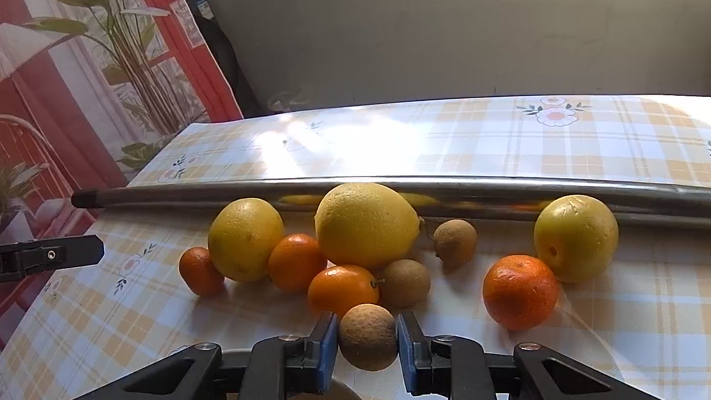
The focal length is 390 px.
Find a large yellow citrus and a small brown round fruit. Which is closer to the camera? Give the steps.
Large yellow citrus: pixel (367, 224), depth ≈ 21.5 cm
Small brown round fruit: pixel (369, 337), depth ≈ 12.4 cm
Compare the depths: 12.4 < 21.5
Closer to the camera: small brown round fruit
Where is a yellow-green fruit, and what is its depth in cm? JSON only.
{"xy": [575, 238], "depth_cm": 17.1}
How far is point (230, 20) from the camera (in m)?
1.455
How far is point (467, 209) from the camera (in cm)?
24.0
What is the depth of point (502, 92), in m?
1.288
